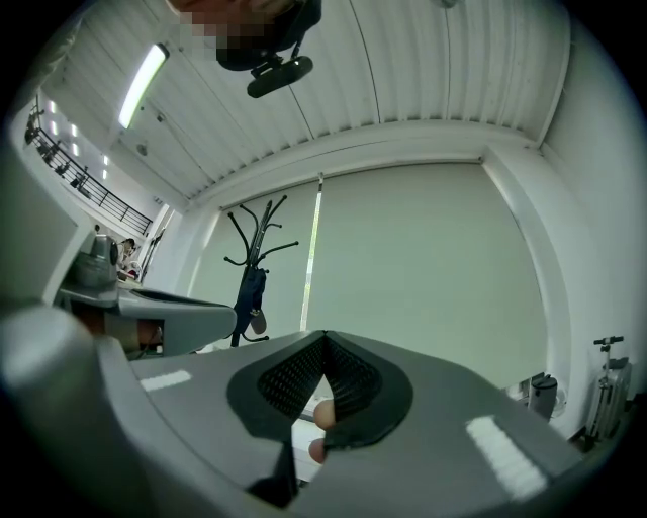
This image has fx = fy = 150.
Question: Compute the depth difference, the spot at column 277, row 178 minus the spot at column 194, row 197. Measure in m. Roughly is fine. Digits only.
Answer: -0.6

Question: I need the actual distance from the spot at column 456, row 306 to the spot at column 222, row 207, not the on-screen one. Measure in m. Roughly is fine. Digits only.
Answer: 3.0

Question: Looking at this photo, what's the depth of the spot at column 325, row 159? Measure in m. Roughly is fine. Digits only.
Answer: 1.4

